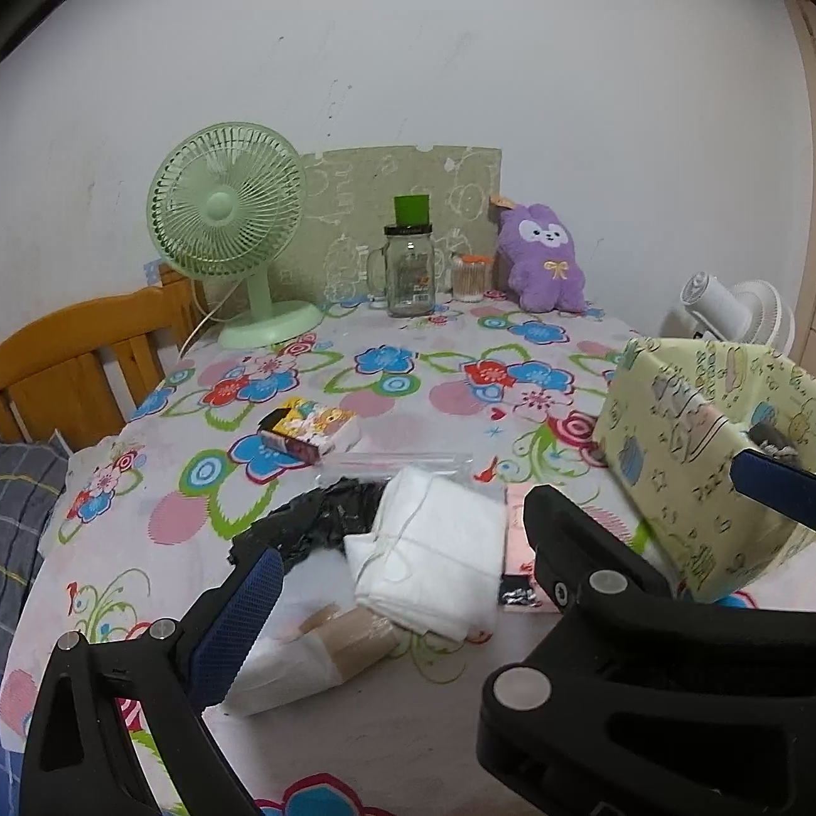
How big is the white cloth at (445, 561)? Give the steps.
Real size: about 7.0 cm
Edges: (373, 528), (498, 586)
Size in pixels = sqrt((498 - 373)^2 + (586 - 528)^2) = 138 px
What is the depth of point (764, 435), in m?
0.228
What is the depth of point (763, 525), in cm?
12.6
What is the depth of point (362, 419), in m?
0.335
